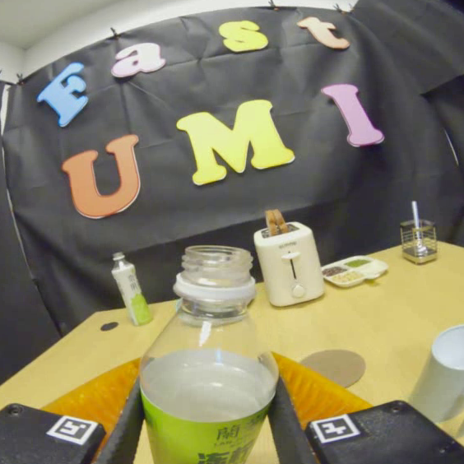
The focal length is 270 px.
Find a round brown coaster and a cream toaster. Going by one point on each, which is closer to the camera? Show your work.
Round brown coaster: at (339, 364), depth ≈ 29.2 cm
Cream toaster: at (288, 257), depth ≈ 51.5 cm
Comparison: 29.2 < 51.5
Closer: round brown coaster
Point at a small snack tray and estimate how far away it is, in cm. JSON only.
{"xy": [354, 269], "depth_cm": 62.1}
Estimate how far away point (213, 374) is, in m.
0.092
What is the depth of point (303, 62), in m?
0.712
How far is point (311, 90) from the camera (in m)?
0.733
